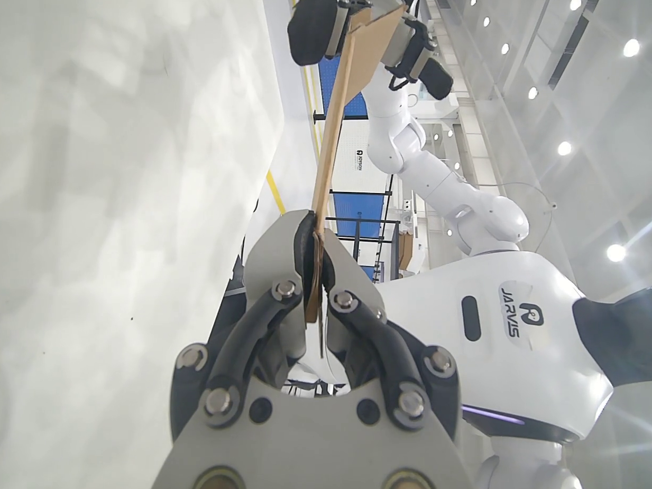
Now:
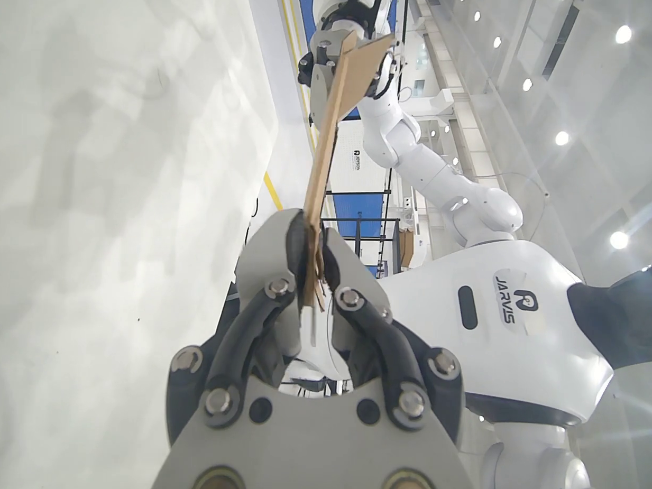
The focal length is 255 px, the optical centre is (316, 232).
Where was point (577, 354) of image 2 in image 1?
[579, 371]
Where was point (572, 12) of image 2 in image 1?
[582, 23]
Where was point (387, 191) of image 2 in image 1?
[388, 193]
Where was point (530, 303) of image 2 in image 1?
[536, 317]
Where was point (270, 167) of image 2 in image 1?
[273, 163]
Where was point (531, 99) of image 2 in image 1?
[535, 107]
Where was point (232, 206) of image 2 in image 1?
[234, 201]
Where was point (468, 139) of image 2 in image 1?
[471, 144]
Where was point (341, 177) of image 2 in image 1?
[343, 176]
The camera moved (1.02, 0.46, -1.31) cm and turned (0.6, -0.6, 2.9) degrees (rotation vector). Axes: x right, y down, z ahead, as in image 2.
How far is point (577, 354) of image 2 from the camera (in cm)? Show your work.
Same point in image 1: (579, 371)
Lens distortion: too large to triangulate
Depth ≈ 32.3 cm
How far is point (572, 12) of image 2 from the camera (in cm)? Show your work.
Same point in image 1: (582, 23)
Lens distortion: too large to triangulate
Depth ≈ 303.7 cm
